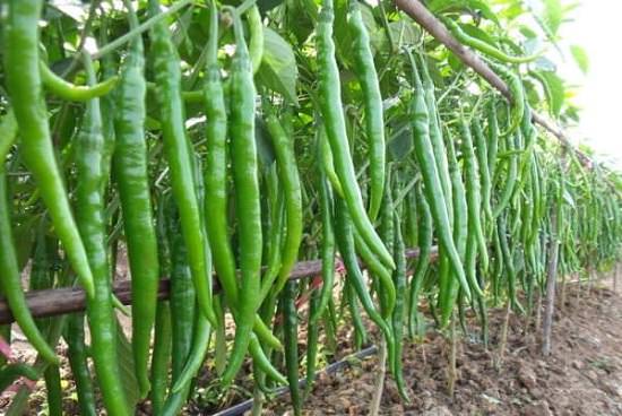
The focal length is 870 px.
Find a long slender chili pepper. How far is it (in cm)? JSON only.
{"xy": [245, 196], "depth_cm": 60.9}
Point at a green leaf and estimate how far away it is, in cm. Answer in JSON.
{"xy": [278, 66], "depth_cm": 73.2}
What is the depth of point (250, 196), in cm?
60.9
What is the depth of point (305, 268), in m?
0.90
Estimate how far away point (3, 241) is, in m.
0.57
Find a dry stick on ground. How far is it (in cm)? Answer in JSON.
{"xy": [550, 285], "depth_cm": 225.7}
